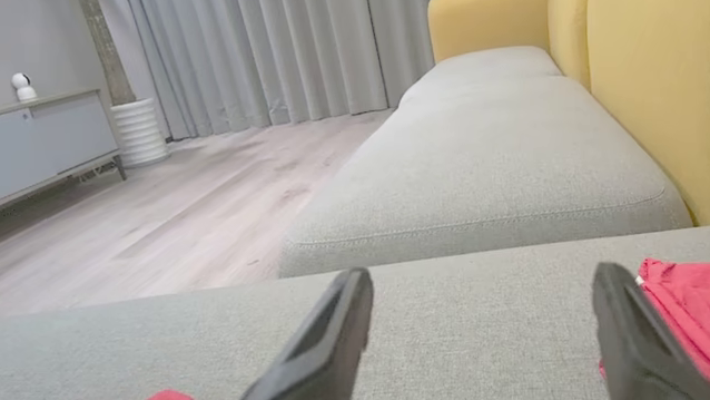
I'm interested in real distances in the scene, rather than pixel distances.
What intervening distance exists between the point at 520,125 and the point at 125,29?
3658mm

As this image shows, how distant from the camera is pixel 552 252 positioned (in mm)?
460

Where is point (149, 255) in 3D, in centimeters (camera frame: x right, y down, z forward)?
(-64.8, 18.6, 194.3)

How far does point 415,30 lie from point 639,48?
2.949 meters

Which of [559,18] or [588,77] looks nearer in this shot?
[588,77]

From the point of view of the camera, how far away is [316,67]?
395.0cm

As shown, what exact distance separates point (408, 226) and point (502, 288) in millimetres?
313

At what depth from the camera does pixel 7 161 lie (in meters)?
2.589

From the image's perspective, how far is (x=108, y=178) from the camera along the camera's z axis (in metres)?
3.406

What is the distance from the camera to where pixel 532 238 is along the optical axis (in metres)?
0.664

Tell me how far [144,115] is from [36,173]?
2.940 feet

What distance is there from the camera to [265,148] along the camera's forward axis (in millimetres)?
3358

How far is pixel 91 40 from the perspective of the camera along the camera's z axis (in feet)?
12.171

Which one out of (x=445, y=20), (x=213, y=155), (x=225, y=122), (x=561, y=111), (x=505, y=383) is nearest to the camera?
(x=505, y=383)

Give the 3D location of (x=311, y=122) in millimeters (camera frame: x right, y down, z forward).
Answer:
(-284, -533, 3999)

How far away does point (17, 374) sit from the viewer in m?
0.470

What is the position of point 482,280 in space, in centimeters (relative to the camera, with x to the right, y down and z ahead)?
(10.1, 6.4, 42.8)

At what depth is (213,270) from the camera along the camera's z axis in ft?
5.540

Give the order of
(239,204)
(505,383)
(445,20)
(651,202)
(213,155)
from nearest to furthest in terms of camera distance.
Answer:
(505,383) → (651,202) → (239,204) → (445,20) → (213,155)

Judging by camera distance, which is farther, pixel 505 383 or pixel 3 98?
pixel 3 98

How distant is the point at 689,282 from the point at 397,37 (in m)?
3.639

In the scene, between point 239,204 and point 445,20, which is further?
point 445,20

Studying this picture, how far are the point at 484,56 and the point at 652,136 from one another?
1.720 m
